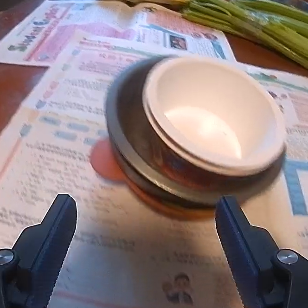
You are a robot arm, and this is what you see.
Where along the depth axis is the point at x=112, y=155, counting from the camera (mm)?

226 mm

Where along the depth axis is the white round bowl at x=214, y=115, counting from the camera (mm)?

249 mm

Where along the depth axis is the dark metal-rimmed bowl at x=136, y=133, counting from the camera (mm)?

187 mm

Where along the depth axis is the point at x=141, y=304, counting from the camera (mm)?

178 mm

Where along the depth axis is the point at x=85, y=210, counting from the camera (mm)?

222 mm

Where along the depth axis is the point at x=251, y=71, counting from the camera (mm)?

412 mm

